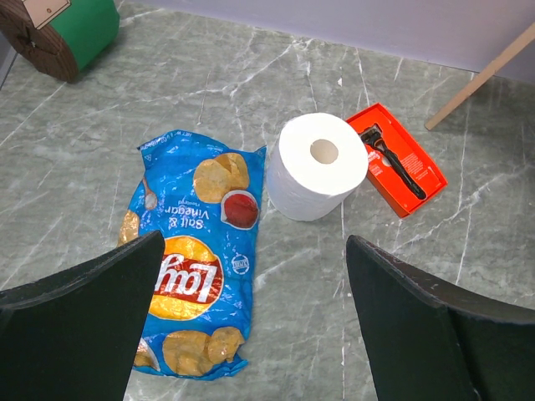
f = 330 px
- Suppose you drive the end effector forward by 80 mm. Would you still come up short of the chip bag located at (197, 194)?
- Yes
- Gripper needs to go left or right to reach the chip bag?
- Left
